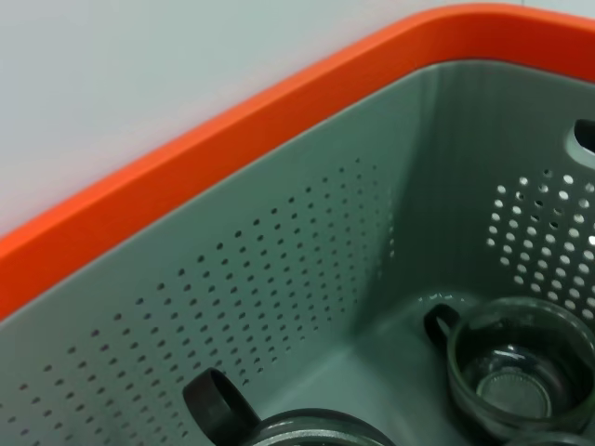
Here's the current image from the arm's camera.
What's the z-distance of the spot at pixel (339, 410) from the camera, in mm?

329

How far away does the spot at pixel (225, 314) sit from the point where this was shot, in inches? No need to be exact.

11

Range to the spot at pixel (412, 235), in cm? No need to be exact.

33

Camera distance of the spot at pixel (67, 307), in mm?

204

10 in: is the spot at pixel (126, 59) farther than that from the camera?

no

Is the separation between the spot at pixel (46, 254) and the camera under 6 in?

no

